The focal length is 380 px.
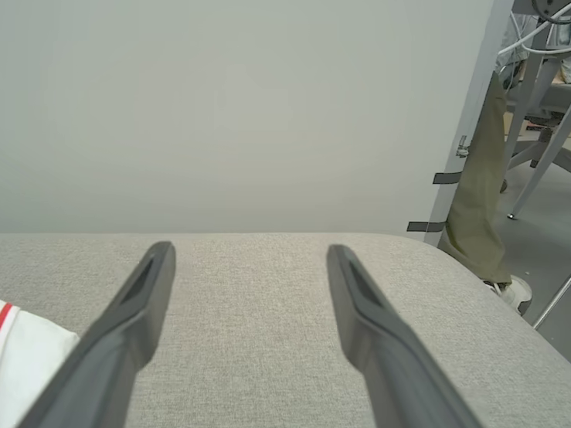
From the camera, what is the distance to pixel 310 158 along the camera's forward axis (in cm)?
63.4

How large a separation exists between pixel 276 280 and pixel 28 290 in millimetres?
229

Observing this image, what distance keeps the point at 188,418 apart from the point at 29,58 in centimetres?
55.6

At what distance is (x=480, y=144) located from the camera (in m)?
0.898

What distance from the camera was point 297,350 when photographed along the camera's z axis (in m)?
0.294

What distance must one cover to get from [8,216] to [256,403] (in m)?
0.618

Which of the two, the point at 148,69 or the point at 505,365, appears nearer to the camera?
the point at 505,365

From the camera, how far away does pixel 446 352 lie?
0.319 m

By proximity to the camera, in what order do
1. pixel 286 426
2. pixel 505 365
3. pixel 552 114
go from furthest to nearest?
pixel 552 114 > pixel 505 365 > pixel 286 426

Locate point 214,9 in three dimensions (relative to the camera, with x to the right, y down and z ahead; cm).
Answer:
(-9.8, -28.4, 51.8)

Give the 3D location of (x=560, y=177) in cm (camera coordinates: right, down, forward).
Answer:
(144.2, -19.3, 215.6)

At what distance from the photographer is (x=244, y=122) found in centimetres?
59.4

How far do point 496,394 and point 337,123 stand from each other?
430mm

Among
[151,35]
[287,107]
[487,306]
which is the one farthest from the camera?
[287,107]

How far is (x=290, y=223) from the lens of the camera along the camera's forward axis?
68.5cm

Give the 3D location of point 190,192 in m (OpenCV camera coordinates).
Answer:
(-0.163, -0.036, 0.637)

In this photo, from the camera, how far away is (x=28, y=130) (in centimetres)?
55.9

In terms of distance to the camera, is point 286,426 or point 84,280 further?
point 84,280

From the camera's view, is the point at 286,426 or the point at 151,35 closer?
the point at 286,426

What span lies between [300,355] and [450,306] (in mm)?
176

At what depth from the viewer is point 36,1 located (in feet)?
1.581

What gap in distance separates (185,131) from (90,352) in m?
0.559

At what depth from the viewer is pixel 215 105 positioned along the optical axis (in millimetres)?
576
